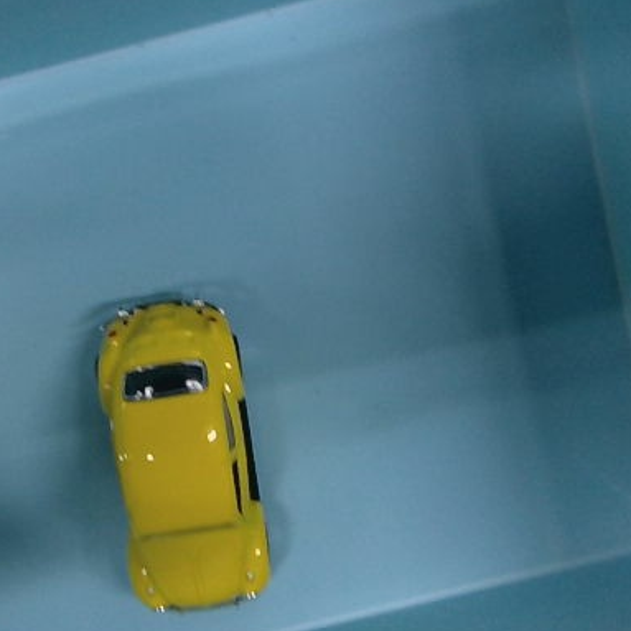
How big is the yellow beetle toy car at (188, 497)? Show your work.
Real span ≈ 10.1 cm
Opposite edges: (158, 304), (206, 608)
Span in the image = √((206 − 158)² + (608 − 304)²) = 308 px
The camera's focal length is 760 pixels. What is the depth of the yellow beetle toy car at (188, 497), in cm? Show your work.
Distance = focal length × real span ÷ span in the image = 760 × 10.1 ÷ 308 = 24.9 cm
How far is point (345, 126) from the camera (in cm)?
26.0
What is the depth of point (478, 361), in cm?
26.8
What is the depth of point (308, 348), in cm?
26.8
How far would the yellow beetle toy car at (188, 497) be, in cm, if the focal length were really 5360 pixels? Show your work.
Distance = focal length × real span ÷ span in the image = 5360 × 10.1 ÷ 308 = 175.8 cm
